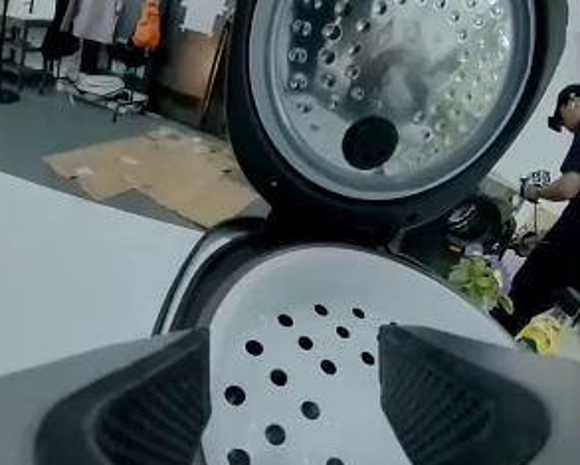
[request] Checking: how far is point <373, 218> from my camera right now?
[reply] 0.25 m.
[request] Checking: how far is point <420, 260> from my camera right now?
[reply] 2.09 m.
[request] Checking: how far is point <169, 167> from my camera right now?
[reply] 2.08 m.
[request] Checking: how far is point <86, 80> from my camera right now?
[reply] 2.42 m.
